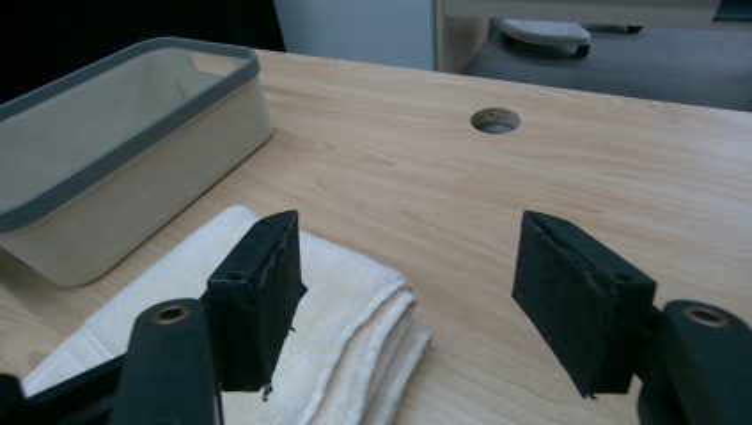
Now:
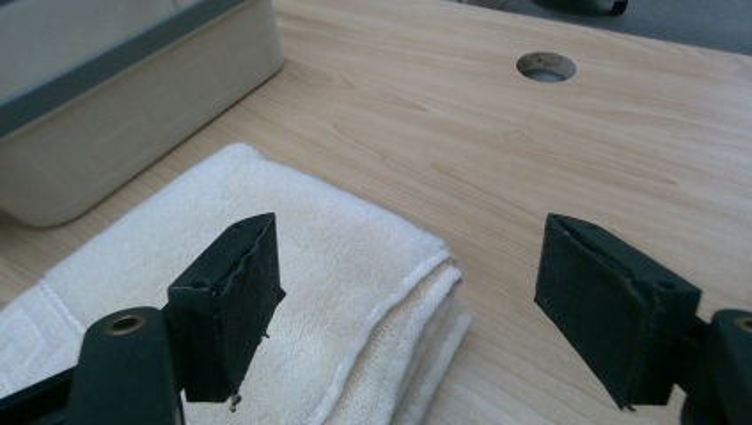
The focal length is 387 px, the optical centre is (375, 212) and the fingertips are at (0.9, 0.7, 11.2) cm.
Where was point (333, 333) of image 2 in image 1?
[315, 351]
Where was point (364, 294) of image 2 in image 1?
[338, 318]
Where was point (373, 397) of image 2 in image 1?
[348, 398]
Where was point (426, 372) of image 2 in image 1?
[392, 379]
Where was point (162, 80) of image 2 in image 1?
[171, 157]
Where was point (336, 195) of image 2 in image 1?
[315, 242]
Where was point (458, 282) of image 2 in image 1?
[413, 304]
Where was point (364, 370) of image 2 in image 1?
[340, 378]
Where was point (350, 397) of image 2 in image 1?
[330, 400]
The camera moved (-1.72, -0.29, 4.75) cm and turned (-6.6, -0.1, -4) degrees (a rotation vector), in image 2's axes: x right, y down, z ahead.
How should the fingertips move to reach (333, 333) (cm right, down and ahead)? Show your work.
Same point in image 1: (315, 351)
Lens distortion: small
Without the rotation = (315, 351) rotated by (6.6, 0.1, 4) degrees = (310, 298)
Disparity in y = 298 - 333 = -35 px
Pixels from centre = 298 - 212 = 86 px
Depth = (focal length * move down - pixels from centre * move ahead) / disparity = (387 * (-0.29) - 86 * 4.75) / (-35) = (-112.23 - 408.5) / (-35) = -520.73 / (-35) = 14.9 cm
Right of the camera = (x - centre x) * depth / focal length = (333 - 375) * 14.9 / 387 = -1.6 cm
Down from the camera = (y - centre y) * depth / focal length = (333 - 212) * 14.9 / 387 = 4.7 cm
From the fingertips = (right, down, depth) - fingertips = (-1.6, 4.7, 14.9) - (0.9, 0.7, 11.2) = (-2.5, 4.0, 3.7) cm
Would closing now pinch that exact spot? no
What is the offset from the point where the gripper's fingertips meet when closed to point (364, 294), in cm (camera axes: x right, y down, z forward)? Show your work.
Same point in image 1: (338, 318)
Lens distortion: small
Without the rotation = (338, 318) rotated by (6.6, 0.1, 4) degrees = (334, 269)
Disparity in x = 334 - 364 = -30 px
Pixels from centre = 334 - 375 = -41 px
Depth = (focal length * move right - pixels from centre * move ahead) / disparity = (387 * (-1.72) - (-41) * 4.75) / (-30) = (-665.64 - (-194.75)) / (-30) = -470.89 / (-30) = 15.7 cm
Right of the camera = (x - centre x) * depth / focal length = (364 - 375) * 15.7 / 387 = -0.4 cm
Down from the camera = (y - centre y) * depth / focal length = (294 - 212) * 15.7 / 387 = 3.3 cm
From the fingertips = (right, down, depth) - fingertips = (-0.4, 3.3, 15.7) - (0.9, 0.7, 11.2) = (-1.3, 2.6, 4.5) cm
Would closing now pinch that exact spot? no
